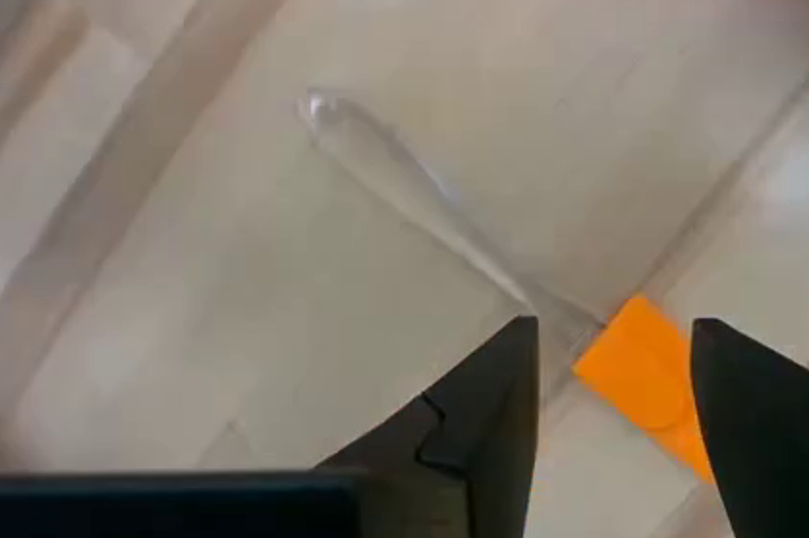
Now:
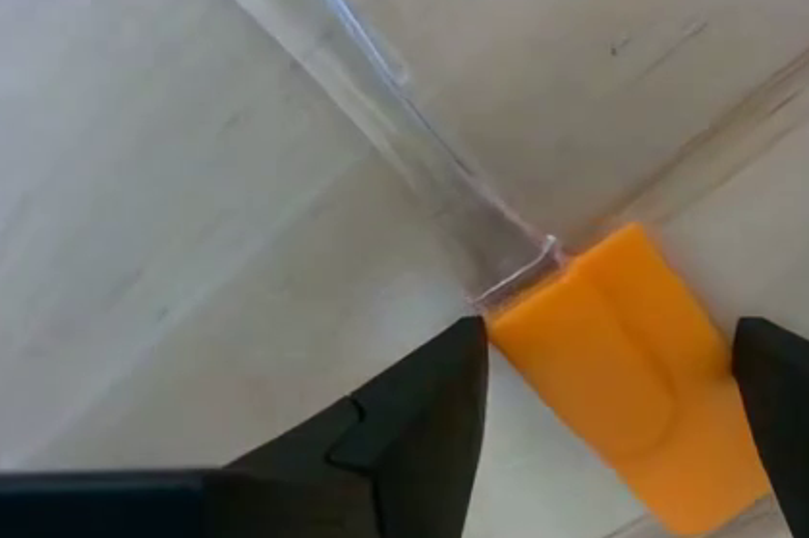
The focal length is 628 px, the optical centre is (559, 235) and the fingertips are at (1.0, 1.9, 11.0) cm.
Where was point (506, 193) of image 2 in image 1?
[576, 295]
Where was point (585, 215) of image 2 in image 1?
[620, 297]
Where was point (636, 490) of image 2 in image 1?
[676, 457]
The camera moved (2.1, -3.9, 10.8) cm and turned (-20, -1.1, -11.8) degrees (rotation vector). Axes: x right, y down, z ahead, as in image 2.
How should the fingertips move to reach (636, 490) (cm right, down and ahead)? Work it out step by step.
In image 1: (676, 457)
Lens distortion: small
Without the rotation = (676, 457) rotated by (20, 1.1, 11.8) degrees = (658, 250)
Parallax in y = 250 - 490 = -240 px
Pixels from centre = 250 - 235 = 15 px
Depth = (focal length · move down - pixels from centre · move ahead) / parallax = (628 · (-3.9) - 15 · 10.8) / (-240) = (-2449.2 - 162) / (-240) = -2611.2 / (-240) = 10.9 cm
Right of the camera = (x - centre x) · depth / focal length = (636 - 559) · 10.9 / 628 = 1.3 cm
Down from the camera = (y - centre y) · depth / focal length = (490 - 235) · 10.9 / 628 = 4.4 cm
From the fingertips = (right, down, depth) - fingertips = (1.3, 4.4, 10.9) - (1.0, 1.9, 11.0) = (0.3, 2.5, -0.1) cm
Would closing now pinch that exact spot? no
